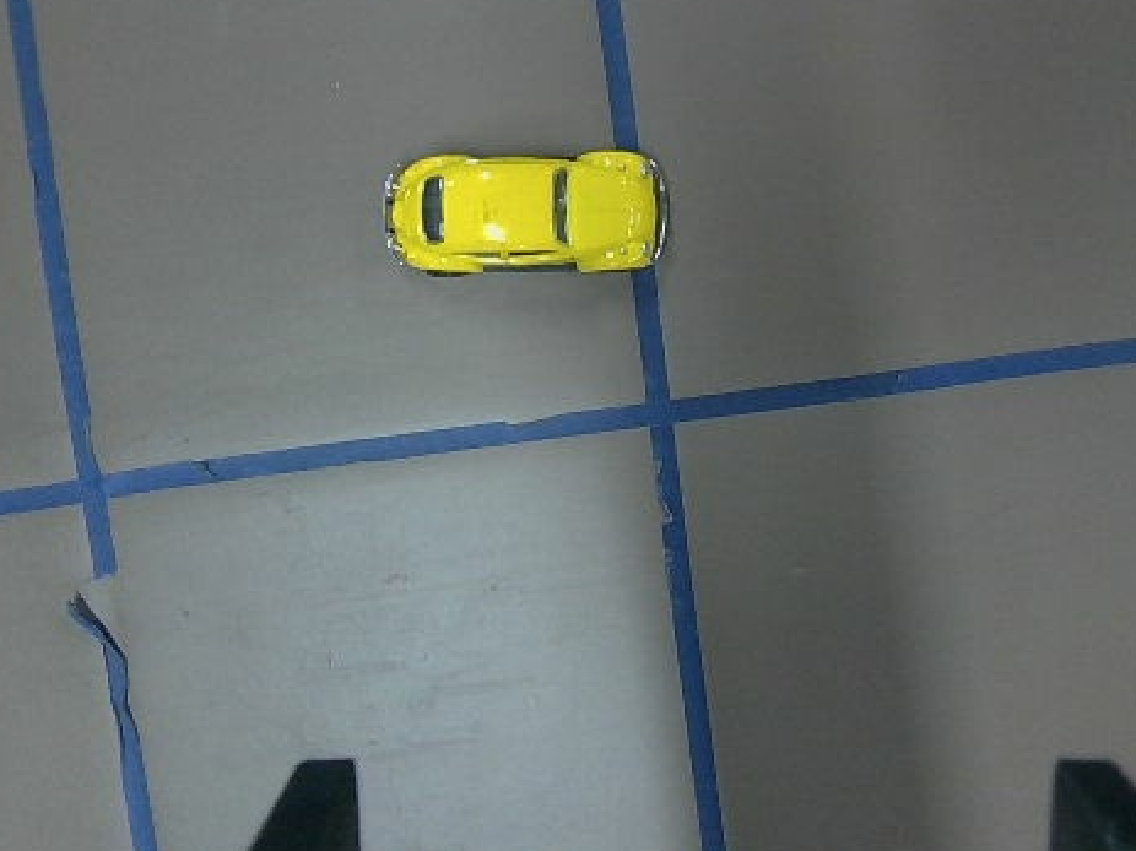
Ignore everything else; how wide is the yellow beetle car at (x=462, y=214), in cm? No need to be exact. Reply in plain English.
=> The yellow beetle car at (x=462, y=214) has a width of 4 cm.
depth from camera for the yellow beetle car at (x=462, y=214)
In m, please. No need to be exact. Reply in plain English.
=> From the lens, the yellow beetle car at (x=462, y=214) is about 0.45 m away.
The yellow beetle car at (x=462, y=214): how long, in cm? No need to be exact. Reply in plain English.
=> Measured end to end, the yellow beetle car at (x=462, y=214) is approximately 11 cm.
